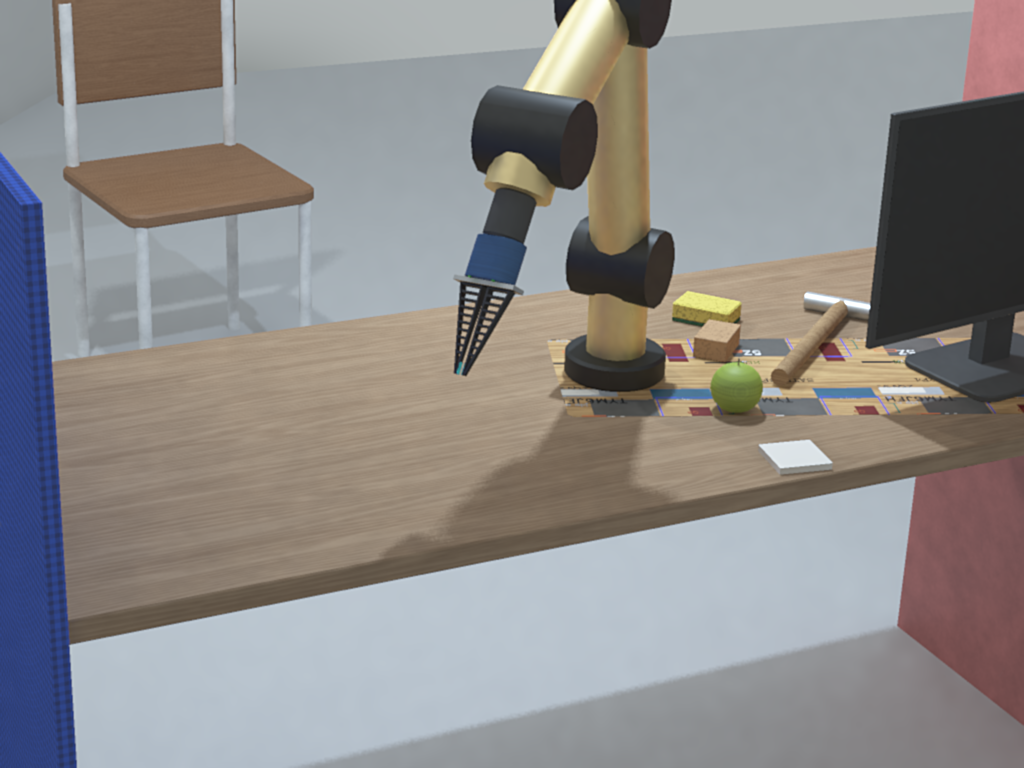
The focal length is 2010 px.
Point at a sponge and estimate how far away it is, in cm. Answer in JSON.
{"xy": [705, 309], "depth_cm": 288.6}
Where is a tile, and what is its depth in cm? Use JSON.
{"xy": [795, 457], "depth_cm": 247.9}
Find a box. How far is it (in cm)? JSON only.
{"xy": [716, 340], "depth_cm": 277.0}
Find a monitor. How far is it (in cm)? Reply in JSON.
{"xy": [954, 243], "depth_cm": 264.1}
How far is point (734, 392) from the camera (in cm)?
258.4
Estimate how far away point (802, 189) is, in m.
6.009
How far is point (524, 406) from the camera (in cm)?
261.7
